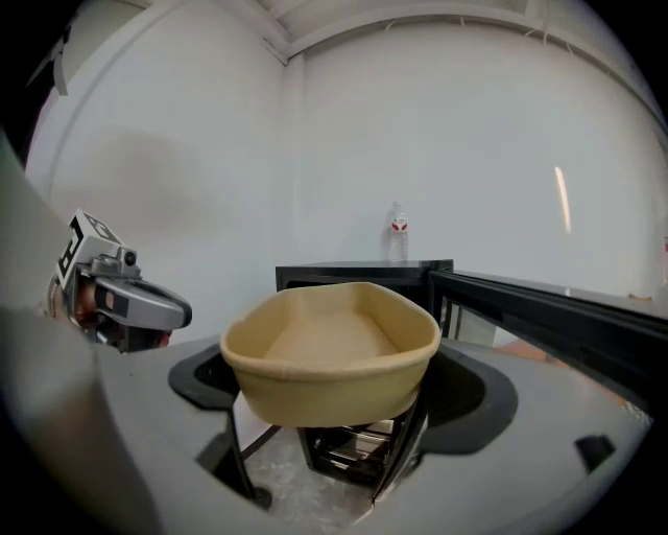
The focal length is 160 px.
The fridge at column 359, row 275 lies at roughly 30.5 cm from the camera.
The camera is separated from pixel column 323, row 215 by 71.1 cm.
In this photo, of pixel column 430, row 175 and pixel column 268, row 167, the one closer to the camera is pixel column 430, row 175.
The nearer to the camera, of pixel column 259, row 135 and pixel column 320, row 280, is pixel column 320, row 280.
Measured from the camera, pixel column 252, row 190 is 66.0 cm away.
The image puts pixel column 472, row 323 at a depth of 15.3 cm.
